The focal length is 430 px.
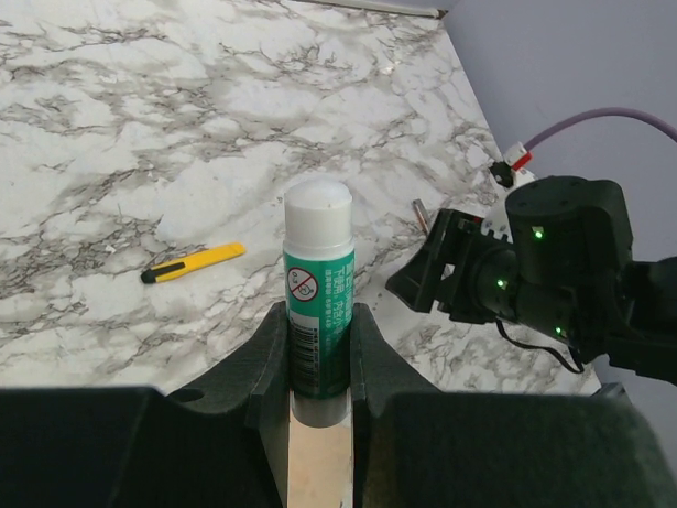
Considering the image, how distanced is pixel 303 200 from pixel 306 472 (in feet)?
1.267

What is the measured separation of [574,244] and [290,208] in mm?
244

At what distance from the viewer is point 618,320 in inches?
11.04

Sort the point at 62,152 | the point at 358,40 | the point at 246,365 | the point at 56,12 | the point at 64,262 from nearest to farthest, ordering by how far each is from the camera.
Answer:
1. the point at 246,365
2. the point at 64,262
3. the point at 62,152
4. the point at 56,12
5. the point at 358,40

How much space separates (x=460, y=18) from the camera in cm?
81.7

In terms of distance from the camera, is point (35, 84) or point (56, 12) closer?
point (35, 84)

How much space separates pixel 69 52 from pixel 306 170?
26.8 centimetres

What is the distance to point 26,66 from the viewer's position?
404 millimetres

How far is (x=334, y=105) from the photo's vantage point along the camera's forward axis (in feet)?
1.940

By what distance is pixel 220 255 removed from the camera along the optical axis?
43.6 cm

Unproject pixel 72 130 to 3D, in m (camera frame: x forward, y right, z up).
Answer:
(0.407, -0.251, 0.116)

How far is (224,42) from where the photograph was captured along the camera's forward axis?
20.84 inches

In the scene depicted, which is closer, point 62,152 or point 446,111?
point 62,152

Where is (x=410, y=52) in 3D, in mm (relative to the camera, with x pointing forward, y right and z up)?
(719, 120, 336)

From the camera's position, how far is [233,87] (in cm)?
51.6

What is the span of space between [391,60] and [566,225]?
0.506 metres

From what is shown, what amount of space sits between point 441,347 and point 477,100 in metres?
0.507

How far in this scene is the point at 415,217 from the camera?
60.5 cm

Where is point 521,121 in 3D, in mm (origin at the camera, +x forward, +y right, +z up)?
(762, 325, 235)

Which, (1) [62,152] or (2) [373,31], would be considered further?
(2) [373,31]

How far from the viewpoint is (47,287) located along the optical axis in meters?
0.358

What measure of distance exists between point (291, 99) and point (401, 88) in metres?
0.210

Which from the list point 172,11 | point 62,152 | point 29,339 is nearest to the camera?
point 29,339
